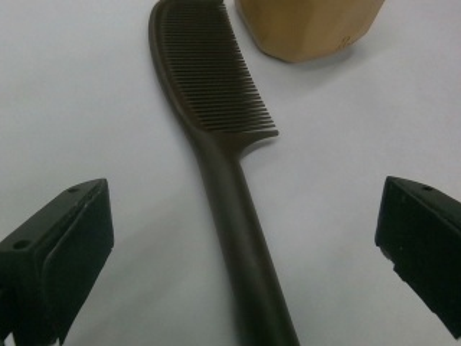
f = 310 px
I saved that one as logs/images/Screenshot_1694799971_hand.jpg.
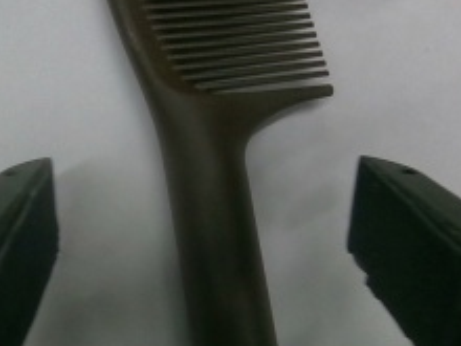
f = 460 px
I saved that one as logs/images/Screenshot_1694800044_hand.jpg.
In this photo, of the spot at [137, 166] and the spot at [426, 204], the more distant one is the spot at [137, 166].
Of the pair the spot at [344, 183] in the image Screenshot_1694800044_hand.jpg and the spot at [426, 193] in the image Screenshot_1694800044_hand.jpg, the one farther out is the spot at [344, 183] in the image Screenshot_1694800044_hand.jpg.
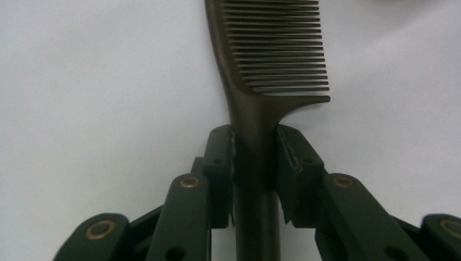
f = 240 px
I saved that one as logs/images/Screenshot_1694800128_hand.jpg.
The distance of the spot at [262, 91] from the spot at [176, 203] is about 2.1 inches.
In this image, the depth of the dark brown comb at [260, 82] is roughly 3.6 inches.
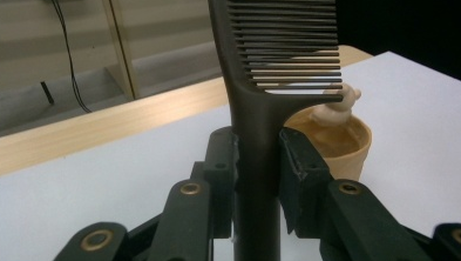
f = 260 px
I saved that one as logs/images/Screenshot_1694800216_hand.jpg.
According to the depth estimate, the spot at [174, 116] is 14.5 inches from the camera.
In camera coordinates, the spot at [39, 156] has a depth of 11.8 inches.
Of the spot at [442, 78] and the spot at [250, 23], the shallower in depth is the spot at [250, 23].
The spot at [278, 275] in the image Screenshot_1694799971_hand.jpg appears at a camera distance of 5.6 inches.
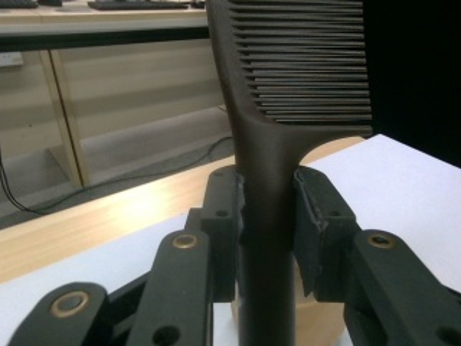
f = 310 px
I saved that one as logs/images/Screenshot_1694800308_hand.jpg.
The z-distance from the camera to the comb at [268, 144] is 3.6 inches.
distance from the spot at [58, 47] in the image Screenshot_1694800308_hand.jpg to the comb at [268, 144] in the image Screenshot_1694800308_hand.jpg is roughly 36.5 inches
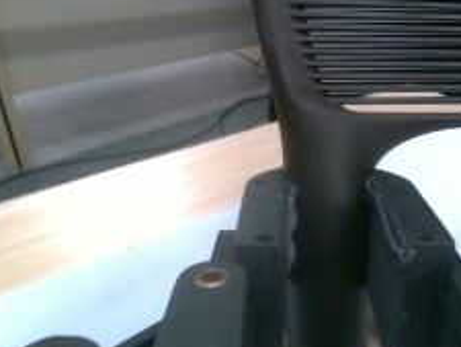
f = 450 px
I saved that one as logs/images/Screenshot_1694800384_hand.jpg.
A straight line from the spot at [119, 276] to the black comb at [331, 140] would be 7.1 inches long.
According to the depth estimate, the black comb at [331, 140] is 3.4 inches from the camera.
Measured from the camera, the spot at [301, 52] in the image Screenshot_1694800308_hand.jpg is 3.8 inches away.
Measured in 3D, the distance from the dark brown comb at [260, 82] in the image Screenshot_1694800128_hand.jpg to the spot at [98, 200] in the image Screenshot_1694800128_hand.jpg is 3.6 inches.
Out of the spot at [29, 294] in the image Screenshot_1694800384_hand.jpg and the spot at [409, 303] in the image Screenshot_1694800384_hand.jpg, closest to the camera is the spot at [409, 303] in the image Screenshot_1694800384_hand.jpg.
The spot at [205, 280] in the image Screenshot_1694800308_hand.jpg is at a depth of 2.3 inches.
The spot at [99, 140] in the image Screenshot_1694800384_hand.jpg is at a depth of 63.9 inches.
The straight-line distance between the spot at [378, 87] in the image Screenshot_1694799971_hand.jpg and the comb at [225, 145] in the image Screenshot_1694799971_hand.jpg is 4.6 inches.
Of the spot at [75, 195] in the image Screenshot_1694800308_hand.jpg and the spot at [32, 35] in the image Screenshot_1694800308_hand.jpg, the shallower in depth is the spot at [32, 35] in the image Screenshot_1694800308_hand.jpg.
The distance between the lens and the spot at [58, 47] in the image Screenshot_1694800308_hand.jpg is 32.5 inches.
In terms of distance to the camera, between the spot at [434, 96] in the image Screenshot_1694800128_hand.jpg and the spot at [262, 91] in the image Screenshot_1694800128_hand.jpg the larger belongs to the spot at [434, 96] in the image Screenshot_1694800128_hand.jpg.
